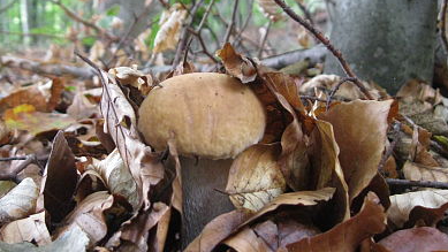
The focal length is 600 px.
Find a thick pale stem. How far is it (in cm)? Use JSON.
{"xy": [203, 193], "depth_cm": 28.4}
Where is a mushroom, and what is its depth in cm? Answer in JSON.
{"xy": [203, 137], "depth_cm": 25.9}
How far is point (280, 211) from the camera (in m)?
0.27
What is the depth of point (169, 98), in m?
0.27
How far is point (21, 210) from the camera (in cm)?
29.8
